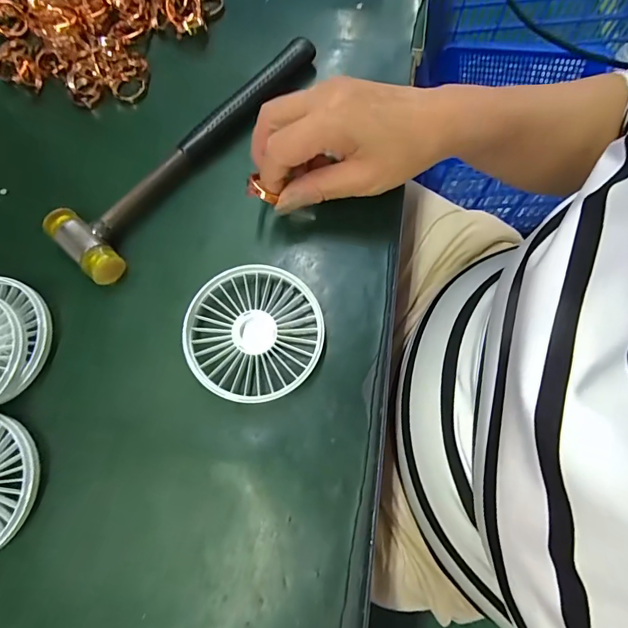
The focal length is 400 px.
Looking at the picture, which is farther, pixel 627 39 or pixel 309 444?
pixel 627 39

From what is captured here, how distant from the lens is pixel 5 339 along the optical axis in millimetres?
262

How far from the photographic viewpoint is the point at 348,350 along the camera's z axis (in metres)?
0.26

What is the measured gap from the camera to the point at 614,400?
174 mm

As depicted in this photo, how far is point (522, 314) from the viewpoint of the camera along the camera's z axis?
0.22 metres

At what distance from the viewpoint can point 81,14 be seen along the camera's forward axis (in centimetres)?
31.9

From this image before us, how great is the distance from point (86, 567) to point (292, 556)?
0.397 ft

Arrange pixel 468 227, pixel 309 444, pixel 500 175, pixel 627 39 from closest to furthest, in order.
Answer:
pixel 309 444, pixel 500 175, pixel 468 227, pixel 627 39

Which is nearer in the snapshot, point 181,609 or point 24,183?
point 181,609

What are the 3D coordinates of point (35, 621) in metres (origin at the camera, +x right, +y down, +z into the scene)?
(-0.158, 0.174, 0.225)

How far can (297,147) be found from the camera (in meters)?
0.23

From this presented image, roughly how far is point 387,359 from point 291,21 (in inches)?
11.54

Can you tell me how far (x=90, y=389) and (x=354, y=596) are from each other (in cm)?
21.1

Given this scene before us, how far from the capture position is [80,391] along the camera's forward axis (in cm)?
26.7

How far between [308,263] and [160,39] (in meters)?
0.24

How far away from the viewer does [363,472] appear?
0.25 m

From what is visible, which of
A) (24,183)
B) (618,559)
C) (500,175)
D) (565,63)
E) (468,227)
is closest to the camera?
(618,559)

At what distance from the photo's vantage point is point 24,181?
551 mm

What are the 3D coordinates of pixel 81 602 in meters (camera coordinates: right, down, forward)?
(-0.133, 0.165, 0.227)

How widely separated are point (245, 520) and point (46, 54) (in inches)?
15.46

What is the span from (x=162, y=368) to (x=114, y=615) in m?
0.14

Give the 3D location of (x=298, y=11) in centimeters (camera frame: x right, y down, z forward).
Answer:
(-1.3, -25.5, 33.4)

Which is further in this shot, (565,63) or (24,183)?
(565,63)
